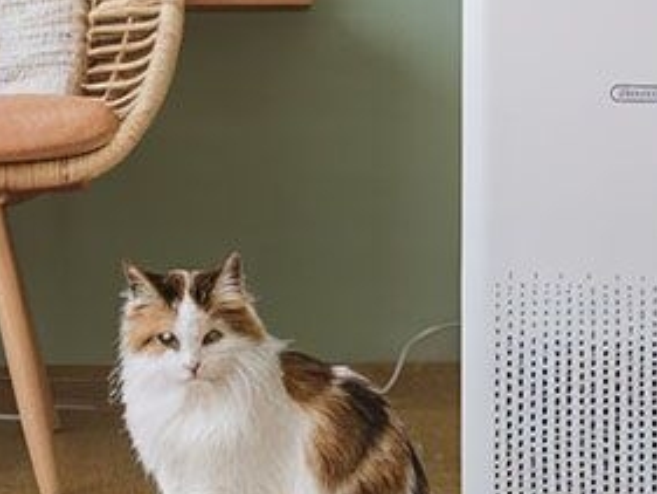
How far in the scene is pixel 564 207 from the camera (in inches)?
108

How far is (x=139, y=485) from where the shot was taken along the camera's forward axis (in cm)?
315

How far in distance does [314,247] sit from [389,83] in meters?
0.28

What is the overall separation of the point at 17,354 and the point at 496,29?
0.74 metres

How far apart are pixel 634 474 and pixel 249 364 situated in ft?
1.78

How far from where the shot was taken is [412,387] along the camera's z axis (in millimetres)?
3792

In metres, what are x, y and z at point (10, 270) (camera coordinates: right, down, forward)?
(-0.38, 0.03, 3.08)

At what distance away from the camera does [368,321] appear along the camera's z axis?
3.94 m

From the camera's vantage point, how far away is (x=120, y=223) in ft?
12.9

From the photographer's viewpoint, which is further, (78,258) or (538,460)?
(78,258)

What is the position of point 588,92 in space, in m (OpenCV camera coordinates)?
(0.28, -0.16, 2.73)

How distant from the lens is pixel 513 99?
2745 mm

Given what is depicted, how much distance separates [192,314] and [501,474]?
1.74ft

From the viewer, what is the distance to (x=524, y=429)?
278 cm

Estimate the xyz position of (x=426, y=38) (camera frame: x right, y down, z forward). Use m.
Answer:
(0.15, -0.32, 3.90)

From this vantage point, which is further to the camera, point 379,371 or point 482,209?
point 379,371

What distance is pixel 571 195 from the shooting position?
2741 mm

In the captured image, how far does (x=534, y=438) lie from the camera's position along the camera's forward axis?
2.77 m

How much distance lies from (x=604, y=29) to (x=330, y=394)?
0.54m

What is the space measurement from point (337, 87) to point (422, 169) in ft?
0.59

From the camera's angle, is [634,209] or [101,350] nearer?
[634,209]
